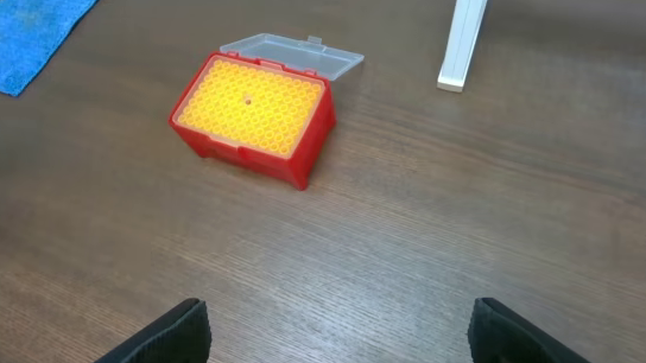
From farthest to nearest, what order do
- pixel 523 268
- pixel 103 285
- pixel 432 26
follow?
pixel 432 26
pixel 103 285
pixel 523 268

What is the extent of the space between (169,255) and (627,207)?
15.41 inches

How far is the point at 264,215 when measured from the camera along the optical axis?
0.35m

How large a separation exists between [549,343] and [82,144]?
1.522ft

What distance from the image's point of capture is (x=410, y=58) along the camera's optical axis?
40.2 cm

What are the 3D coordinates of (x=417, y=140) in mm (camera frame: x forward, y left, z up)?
(361, -89, 38)

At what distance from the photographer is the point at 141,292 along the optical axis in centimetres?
34.0

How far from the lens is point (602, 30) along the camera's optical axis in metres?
0.38

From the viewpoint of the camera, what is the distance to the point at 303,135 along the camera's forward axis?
312mm

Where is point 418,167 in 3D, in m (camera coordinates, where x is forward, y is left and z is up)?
(0.349, -0.087, 0.012)

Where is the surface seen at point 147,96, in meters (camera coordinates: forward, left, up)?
(0.434, 0.191, 0.093)

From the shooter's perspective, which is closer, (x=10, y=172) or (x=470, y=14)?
(x=470, y=14)

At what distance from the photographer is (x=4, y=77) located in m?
0.48

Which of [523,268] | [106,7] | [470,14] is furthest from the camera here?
[106,7]

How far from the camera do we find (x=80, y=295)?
0.35m

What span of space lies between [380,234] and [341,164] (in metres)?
0.08

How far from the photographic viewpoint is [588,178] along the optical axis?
0.32 metres

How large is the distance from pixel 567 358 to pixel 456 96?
0.34m

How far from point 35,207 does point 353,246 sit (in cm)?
31.9

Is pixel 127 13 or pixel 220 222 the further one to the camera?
pixel 127 13

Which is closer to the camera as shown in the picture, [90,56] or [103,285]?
[103,285]

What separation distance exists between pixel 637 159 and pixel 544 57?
129mm

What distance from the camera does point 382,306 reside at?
304 mm
